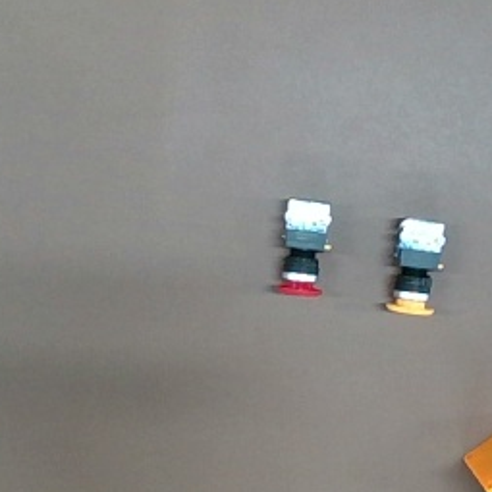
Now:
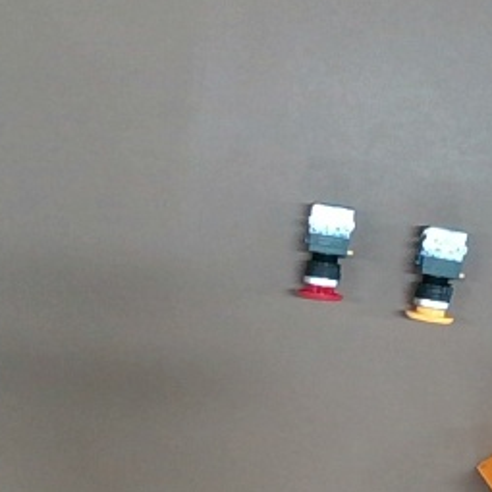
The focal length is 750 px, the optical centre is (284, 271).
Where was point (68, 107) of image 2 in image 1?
[41, 110]
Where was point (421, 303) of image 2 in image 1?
[401, 296]
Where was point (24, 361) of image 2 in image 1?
[6, 366]
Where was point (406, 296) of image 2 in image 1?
[385, 289]
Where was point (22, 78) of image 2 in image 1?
out of view
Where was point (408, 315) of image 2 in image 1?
[388, 308]
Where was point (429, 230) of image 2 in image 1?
[406, 222]
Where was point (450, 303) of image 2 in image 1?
[430, 295]
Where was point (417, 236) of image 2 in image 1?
[395, 228]
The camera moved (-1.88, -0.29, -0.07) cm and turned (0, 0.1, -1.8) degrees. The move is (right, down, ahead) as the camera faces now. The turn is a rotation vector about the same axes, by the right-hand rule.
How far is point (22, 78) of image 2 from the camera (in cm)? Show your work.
In image 1: out of view, so can't triangulate
Depth by eye: about 60.2 cm
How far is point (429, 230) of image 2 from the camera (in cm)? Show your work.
In image 1: (406, 222)
Lens distortion: small
With the camera's turn undone = (406, 222) rotated by (0, -0.1, 1.8) degrees = (406, 226)
Disparity in x = 406 - 429 = -23 px
Pixels from centre = 406 - 284 = 122 px
Depth = (focal length * move right - pixels from centre * move ahead) / disparity = (750 * (-1.88) - 122 * (-0.07)) / (-23) = (-1410 - (-8.54)) / (-23) = -1401.46 / (-23) = 60.9 cm
